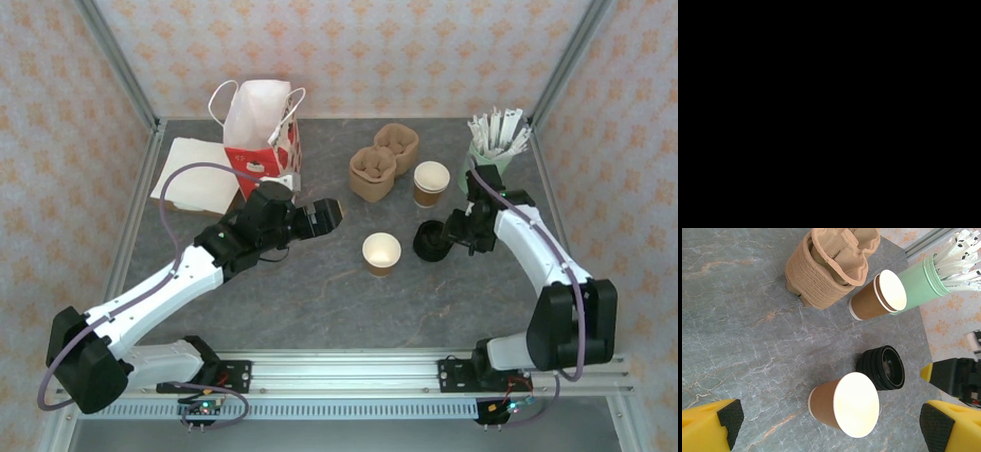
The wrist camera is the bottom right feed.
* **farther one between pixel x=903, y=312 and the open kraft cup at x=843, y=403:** Pixel x=903, y=312.
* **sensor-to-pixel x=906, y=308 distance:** 51 centimeters.
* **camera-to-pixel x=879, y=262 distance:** 58 centimeters.
